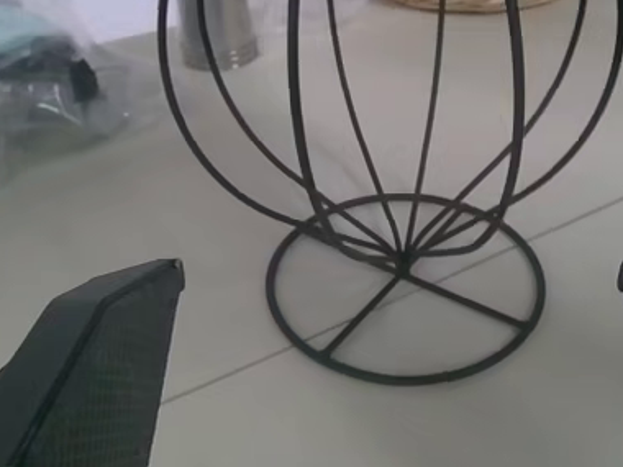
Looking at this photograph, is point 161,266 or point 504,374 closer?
point 161,266

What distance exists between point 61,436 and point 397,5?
0.555 metres

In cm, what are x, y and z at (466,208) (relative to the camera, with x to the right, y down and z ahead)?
(7.9, -1.2, 32.5)

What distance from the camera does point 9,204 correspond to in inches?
14.59

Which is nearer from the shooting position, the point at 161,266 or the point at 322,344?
the point at 161,266

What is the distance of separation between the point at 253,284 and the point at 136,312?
0.211 meters

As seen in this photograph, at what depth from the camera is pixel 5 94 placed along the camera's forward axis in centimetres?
37.3

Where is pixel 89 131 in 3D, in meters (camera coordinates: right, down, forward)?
(-0.138, -0.063, 0.407)

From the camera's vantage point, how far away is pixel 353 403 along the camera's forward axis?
0.786 feet

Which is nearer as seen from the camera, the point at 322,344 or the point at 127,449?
the point at 127,449

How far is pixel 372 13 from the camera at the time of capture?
552mm

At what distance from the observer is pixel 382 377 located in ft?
0.809

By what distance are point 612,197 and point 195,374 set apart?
22.4 cm

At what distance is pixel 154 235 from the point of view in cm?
33.3

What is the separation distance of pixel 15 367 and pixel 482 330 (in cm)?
22.1

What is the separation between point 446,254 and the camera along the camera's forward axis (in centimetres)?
30.6

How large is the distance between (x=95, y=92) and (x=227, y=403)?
0.238 m

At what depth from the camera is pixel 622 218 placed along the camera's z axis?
31.0cm

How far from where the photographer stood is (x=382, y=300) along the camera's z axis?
280 millimetres

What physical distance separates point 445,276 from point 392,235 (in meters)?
0.038

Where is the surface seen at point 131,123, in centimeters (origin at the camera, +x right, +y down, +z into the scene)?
(-11.6, -7.1, 42.4)
